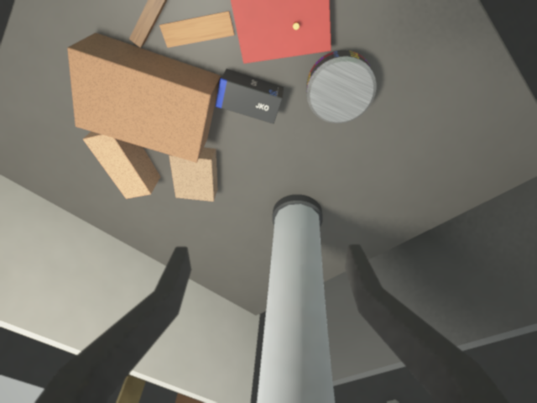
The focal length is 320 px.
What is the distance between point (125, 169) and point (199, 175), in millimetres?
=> 110 mm.
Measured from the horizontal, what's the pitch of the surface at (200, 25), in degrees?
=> 0°.
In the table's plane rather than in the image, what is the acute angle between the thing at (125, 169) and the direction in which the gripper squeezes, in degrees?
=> 75°.
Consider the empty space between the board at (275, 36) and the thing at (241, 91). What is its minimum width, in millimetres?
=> 19 mm.
